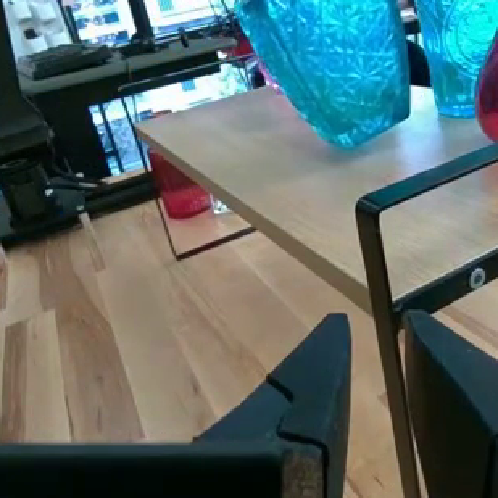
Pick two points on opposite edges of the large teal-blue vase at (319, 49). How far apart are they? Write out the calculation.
Real size ≈ 7.8 cm
Edges: (255, 49), (405, 49)
Size in pixels = 405 - 255 = 150 px
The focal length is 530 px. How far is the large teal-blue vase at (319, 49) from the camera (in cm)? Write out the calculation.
Distance from the camera = focal length * real size / size in pixels = 530 * 7.8 / 150 = 27.6 cm
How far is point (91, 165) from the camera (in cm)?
107.3
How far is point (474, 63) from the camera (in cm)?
30.0
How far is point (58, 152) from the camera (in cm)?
103.4
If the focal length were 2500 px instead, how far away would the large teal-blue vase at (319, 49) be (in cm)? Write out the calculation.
Distance from the camera = focal length * real size / size in pixels = 2500 * 7.8 / 150 = 130.0 cm
